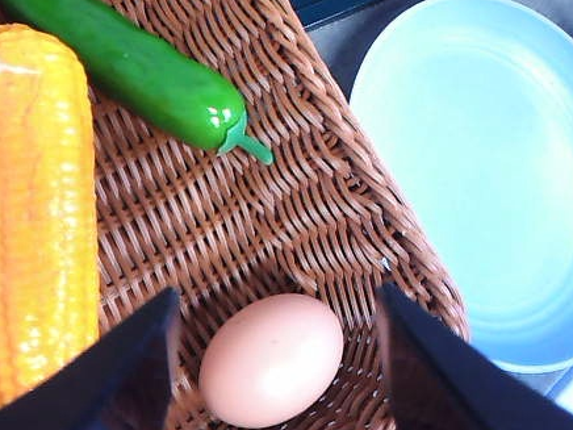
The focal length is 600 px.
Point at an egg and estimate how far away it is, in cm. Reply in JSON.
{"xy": [271, 362], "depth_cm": 21.5}
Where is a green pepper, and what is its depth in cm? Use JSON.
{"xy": [183, 97], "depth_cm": 23.3}
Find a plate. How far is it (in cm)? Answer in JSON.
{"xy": [501, 130], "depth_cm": 35.1}
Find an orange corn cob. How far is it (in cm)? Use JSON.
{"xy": [20, 143], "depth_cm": 19.2}
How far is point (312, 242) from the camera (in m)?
0.262
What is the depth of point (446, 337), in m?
0.100
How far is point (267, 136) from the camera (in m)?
0.256
